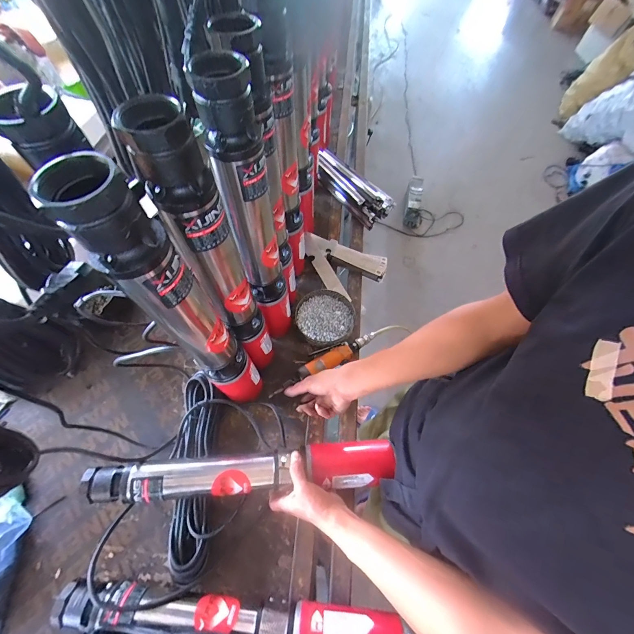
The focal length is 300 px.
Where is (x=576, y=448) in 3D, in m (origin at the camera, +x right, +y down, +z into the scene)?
(0.203, 0.103, 0.238)

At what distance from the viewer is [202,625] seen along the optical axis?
44.0 centimetres

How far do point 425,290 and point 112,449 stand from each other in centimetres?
191.0

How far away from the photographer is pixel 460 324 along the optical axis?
0.438m

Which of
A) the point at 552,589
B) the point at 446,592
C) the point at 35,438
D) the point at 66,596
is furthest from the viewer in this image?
the point at 35,438

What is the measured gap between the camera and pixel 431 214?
6.868 feet

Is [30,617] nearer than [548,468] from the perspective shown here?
No

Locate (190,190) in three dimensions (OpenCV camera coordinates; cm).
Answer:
(-11.6, -11.6, 27.9)

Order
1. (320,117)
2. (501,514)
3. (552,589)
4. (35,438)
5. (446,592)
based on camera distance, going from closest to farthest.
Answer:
1. (552,589)
2. (501,514)
3. (446,592)
4. (35,438)
5. (320,117)

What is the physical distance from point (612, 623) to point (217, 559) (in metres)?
0.537

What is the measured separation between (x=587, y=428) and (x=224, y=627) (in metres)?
0.538

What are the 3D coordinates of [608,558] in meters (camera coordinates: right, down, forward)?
(0.200, 0.166, 0.208)

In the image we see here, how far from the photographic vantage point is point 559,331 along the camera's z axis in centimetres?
26.4

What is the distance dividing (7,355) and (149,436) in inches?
15.76

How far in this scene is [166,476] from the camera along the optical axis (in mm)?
497

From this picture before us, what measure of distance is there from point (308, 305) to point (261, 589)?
1.790 ft

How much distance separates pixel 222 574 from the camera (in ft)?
1.714

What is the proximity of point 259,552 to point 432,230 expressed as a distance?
206.2 centimetres

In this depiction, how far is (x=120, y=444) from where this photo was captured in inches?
23.89

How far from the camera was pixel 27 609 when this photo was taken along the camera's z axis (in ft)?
1.646

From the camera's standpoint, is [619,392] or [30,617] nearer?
[619,392]

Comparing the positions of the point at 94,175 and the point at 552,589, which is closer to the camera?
the point at 94,175

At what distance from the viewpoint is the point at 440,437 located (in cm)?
39.1
